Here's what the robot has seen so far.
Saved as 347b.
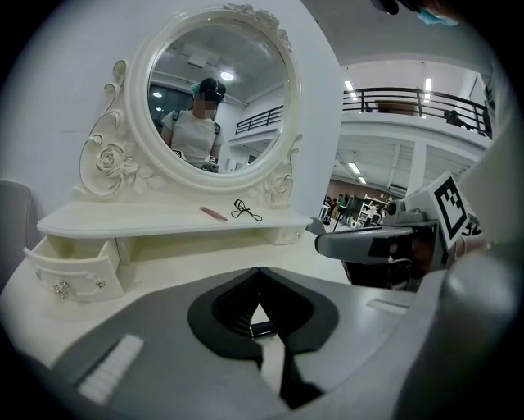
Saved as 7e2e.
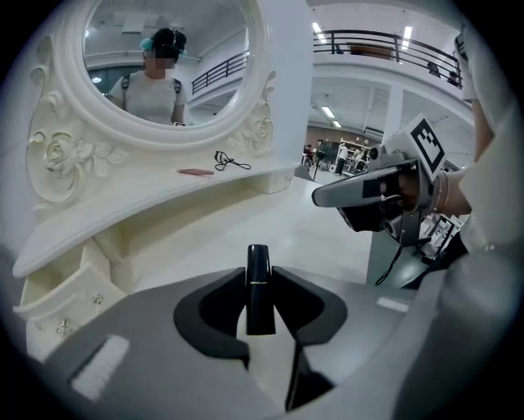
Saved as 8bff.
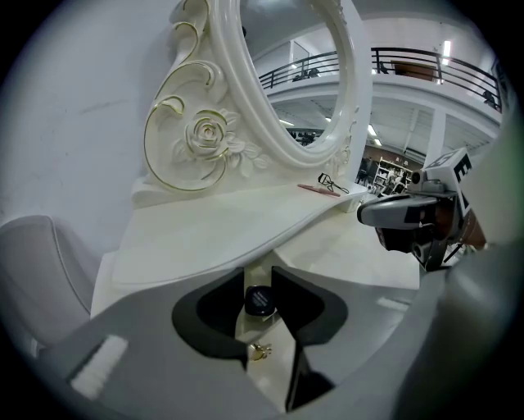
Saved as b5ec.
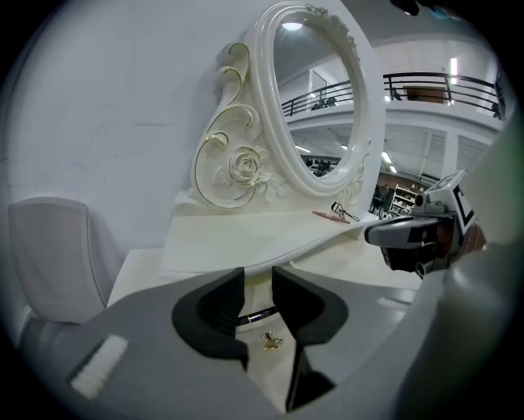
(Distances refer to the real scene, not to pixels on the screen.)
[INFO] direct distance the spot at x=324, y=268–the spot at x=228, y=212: 25.3 centimetres.
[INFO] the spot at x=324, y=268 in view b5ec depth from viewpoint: 25.6 centimetres.
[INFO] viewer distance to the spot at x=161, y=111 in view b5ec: 14.7 centimetres.
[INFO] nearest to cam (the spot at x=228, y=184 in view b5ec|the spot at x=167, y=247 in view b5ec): The spot at x=167, y=247 in view b5ec.
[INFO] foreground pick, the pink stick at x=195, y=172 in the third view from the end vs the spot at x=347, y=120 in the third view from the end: The pink stick at x=195, y=172 in the third view from the end.
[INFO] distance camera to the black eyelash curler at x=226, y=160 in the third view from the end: 28.8 centimetres.
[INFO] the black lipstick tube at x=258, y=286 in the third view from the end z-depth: 9.3 centimetres.
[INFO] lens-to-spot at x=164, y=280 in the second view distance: 12.9 centimetres.
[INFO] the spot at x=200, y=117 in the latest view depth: 17.8 centimetres.
